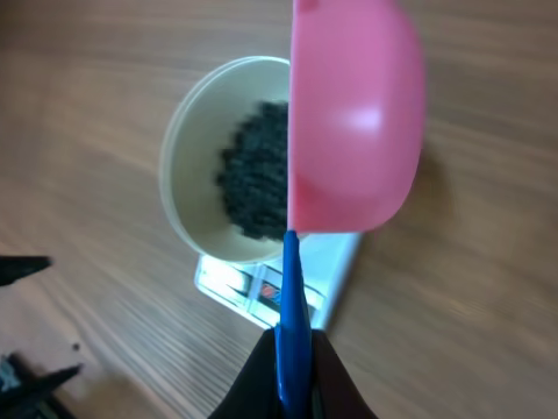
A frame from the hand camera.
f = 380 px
What is the depth value of the spot at pixel (210,222)? Use cm. Tell me briefly. Answer: The spot at pixel (210,222) sits 35 centimeters from the camera.
Depth estimate for the spot at pixel (522,225), please. Use cm. Tell me briefly. Answer: The spot at pixel (522,225) sits 29 centimeters from the camera.
how far is the spot at pixel (527,58) from the spot at pixel (101,154) in real life
Use cm. Answer in a sentence. Answer: The vector from the spot at pixel (101,154) to the spot at pixel (527,58) has a length of 52 centimeters.
depth from camera for the spot at pixel (527,58)
Use cm. Answer in a sentence. Answer: Looking through the camera, the spot at pixel (527,58) is about 30 centimeters away.
Can you measure the spot at pixel (210,222) to the spot at pixel (495,239)? Use cm. Answer in a sentence. Answer: As the crow flies, the spot at pixel (210,222) to the spot at pixel (495,239) is 25 centimeters.
